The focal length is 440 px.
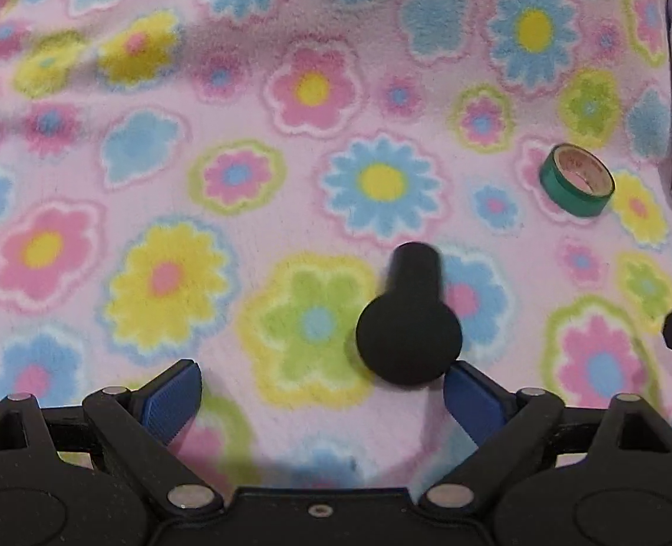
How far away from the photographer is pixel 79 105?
0.705ft

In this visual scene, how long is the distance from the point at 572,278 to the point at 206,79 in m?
0.24

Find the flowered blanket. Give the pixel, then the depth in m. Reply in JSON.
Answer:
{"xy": [200, 115], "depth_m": 0.234}

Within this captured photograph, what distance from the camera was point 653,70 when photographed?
0.23 m

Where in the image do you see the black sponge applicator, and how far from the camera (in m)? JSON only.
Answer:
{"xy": [408, 334], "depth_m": 0.146}

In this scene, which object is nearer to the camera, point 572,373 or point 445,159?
point 572,373

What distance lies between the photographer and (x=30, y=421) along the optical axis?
7.4 centimetres

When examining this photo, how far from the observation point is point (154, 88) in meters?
0.23

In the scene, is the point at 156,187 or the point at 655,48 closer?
the point at 156,187

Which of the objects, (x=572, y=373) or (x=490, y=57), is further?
(x=490, y=57)

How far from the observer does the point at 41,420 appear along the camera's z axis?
0.250 ft

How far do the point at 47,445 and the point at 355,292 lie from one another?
0.13 m

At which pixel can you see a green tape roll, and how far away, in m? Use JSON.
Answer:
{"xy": [577, 180], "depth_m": 0.234}

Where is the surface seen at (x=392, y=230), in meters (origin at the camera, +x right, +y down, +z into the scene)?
(0.027, -0.020, 0.205)

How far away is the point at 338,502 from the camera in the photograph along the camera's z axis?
0.202ft

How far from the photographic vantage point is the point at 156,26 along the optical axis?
0.733ft

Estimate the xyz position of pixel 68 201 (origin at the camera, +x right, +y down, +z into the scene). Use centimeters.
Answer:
(-13.5, -3.6, 19.1)

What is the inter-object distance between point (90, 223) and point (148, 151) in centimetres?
5.4

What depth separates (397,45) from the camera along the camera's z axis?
0.24 m

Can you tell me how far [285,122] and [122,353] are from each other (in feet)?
0.52
